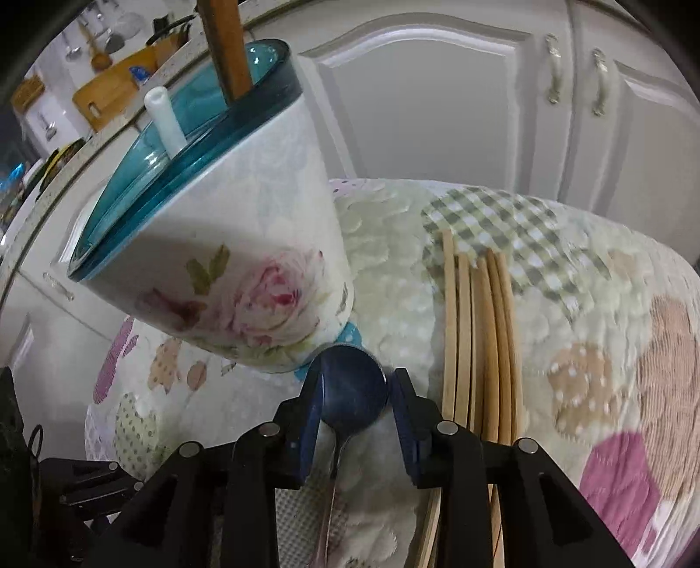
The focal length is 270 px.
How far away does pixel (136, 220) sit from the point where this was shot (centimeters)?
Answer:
4.4 cm
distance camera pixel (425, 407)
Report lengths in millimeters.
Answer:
91 mm
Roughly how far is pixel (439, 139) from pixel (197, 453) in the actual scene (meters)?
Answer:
0.445 m
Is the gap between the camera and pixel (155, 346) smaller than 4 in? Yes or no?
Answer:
No
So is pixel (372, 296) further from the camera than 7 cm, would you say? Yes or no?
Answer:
Yes
